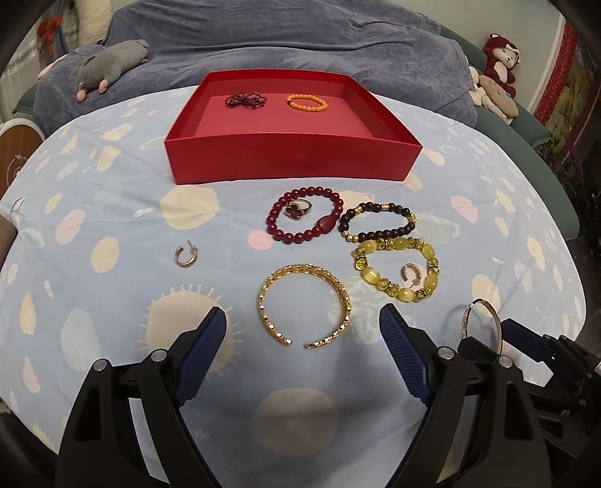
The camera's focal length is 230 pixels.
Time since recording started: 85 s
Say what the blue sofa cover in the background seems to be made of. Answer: fabric
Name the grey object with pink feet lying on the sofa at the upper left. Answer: a stuffed toy animal
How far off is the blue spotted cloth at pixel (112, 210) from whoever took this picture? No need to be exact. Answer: 16cm
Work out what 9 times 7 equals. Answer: 63
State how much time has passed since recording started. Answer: 85 s
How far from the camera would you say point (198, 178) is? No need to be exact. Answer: 19cm
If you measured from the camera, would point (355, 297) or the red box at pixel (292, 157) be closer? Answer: point (355, 297)
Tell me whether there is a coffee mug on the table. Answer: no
